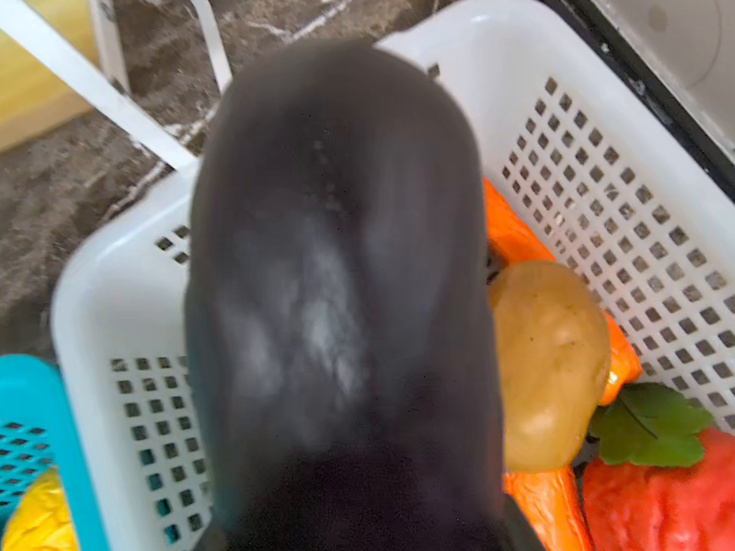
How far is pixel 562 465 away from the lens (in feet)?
0.676

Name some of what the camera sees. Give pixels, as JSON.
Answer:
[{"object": "eggplant", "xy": [338, 266]}]

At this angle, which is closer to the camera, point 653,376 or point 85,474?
point 85,474

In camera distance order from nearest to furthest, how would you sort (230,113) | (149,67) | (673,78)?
(230,113) < (673,78) < (149,67)

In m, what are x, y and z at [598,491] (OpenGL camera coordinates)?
(0.100, -0.087, -0.212)

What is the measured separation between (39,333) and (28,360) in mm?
149

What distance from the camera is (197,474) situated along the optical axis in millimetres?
231

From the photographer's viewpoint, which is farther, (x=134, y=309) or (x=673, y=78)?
(x=673, y=78)

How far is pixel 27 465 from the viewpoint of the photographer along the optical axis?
10.83 inches

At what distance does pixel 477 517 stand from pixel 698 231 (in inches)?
6.59

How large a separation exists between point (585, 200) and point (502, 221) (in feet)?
0.154

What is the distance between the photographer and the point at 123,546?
0.190m

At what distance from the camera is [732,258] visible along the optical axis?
0.592 feet

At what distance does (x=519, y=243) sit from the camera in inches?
10.44

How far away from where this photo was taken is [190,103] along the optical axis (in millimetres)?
368

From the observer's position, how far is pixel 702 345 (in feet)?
0.695

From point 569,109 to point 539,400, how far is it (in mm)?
124

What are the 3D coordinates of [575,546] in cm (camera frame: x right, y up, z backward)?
(9.5, -11.5, -22.4)
